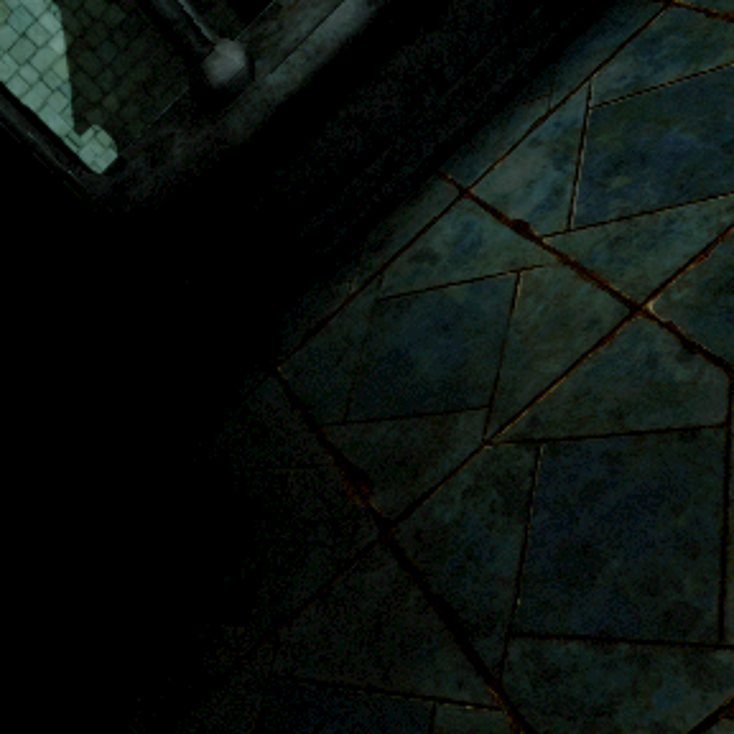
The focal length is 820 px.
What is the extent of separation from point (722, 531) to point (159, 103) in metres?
14.2

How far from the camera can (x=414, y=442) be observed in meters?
3.57

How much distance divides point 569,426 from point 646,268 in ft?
2.54

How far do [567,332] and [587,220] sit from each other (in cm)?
62

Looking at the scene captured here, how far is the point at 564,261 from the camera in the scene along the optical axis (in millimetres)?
3719

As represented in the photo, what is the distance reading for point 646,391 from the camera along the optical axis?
122 inches

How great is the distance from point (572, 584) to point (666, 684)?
47 centimetres

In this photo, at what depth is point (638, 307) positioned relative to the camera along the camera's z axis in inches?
132

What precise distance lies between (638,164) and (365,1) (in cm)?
149

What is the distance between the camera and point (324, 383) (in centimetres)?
412

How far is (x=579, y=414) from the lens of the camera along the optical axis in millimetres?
3197

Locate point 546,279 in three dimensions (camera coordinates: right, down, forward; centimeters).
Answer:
(80, -37, 371)

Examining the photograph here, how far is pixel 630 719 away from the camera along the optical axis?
2428 millimetres

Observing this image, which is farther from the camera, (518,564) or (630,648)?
(518,564)

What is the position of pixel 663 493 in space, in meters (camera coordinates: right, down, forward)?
(1.04, 0.45, 2.82)

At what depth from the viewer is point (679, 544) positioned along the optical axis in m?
2.68

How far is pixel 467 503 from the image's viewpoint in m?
3.23

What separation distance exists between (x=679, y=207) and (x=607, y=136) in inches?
26.5

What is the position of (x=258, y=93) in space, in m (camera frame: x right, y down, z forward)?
(-0.52, -1.28, 4.09)
